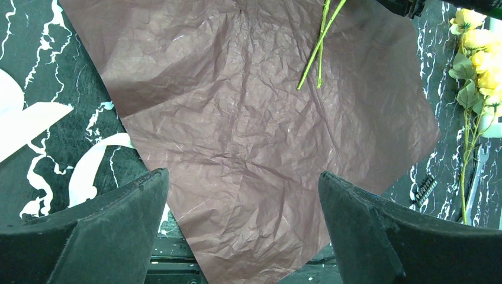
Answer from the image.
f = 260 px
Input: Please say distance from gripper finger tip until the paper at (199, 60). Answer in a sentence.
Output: Measured at the fingertips, my distance to the paper at (199, 60) is 216mm.
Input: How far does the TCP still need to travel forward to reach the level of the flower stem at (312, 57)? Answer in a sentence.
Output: The along-axis distance from the fingertips to the flower stem at (312, 57) works out to 265mm.
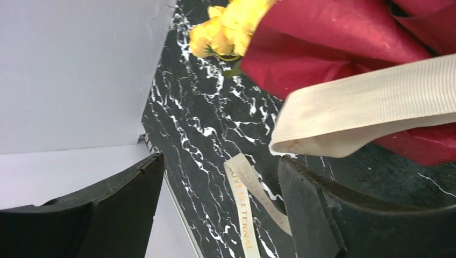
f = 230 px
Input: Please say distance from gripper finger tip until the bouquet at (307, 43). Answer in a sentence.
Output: Measured at the fingertips, my distance to the bouquet at (307, 43) is 97mm.
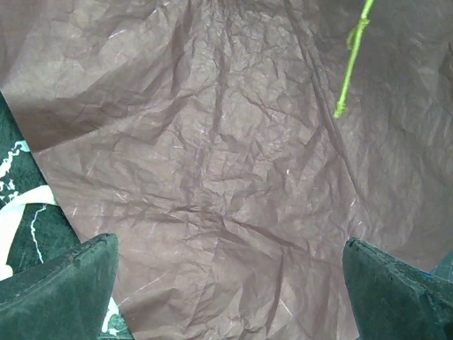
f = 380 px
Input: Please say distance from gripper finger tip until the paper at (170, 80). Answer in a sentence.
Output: Measured at the fingertips, my distance to the paper at (170, 80) is 221mm.
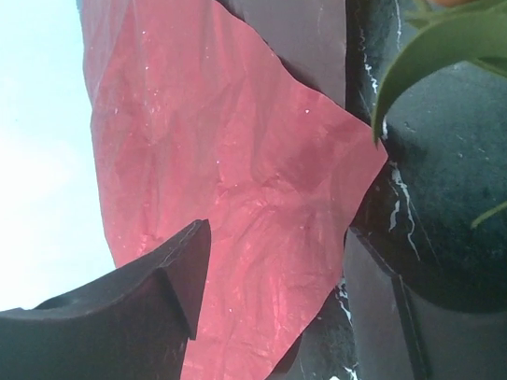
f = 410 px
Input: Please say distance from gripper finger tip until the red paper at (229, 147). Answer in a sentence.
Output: Measured at the fingertips, my distance to the red paper at (229, 147) is 62mm.
